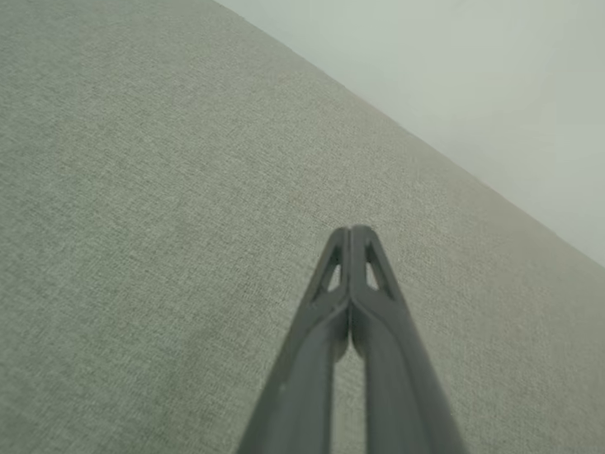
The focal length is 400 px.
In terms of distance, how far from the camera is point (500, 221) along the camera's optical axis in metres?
0.393

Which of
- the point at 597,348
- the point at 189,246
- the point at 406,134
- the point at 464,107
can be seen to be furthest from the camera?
the point at 464,107

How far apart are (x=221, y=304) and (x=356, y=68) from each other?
51.1cm

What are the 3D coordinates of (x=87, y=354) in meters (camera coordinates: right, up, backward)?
(-0.083, -0.050, -0.163)

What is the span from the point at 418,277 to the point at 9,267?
0.219 meters

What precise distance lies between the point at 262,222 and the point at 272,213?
1.2 centimetres

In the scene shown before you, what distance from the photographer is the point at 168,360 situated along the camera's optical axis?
0.573 ft

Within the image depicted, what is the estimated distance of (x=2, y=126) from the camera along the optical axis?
0.212 m

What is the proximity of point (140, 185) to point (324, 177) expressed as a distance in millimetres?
125

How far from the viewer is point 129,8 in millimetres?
355

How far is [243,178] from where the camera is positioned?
0.257 metres

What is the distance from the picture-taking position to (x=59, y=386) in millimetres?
153

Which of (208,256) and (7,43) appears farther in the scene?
(7,43)

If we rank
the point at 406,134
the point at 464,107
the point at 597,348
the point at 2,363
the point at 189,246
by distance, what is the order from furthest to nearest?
the point at 464,107 → the point at 406,134 → the point at 597,348 → the point at 189,246 → the point at 2,363

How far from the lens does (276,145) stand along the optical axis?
0.963 ft

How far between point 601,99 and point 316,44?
426 millimetres

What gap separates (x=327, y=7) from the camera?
57.6 cm

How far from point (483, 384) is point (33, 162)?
272mm

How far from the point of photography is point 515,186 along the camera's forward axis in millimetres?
634

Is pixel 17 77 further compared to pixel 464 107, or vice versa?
pixel 464 107

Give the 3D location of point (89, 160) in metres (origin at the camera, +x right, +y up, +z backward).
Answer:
(-0.110, 0.035, -0.219)

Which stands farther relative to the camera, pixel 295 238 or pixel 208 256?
pixel 295 238

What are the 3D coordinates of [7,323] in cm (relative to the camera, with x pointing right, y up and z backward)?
(-11.0, -3.6, -15.8)
